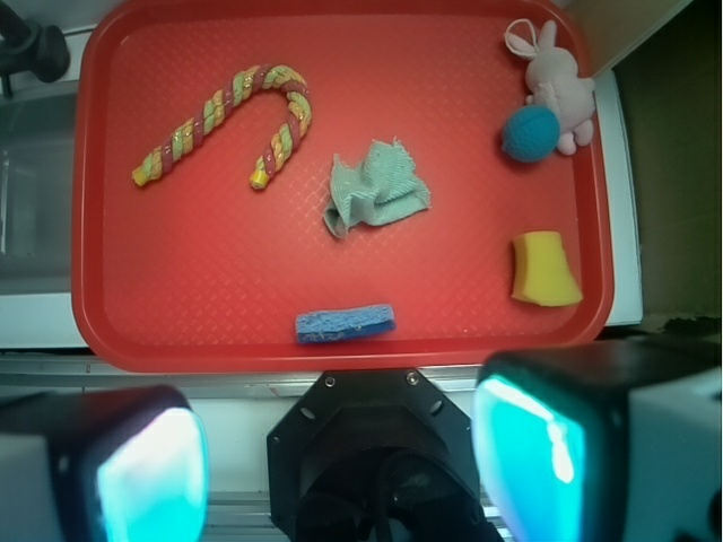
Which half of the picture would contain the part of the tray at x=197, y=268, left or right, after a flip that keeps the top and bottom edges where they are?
right
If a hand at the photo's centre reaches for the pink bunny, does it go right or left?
right
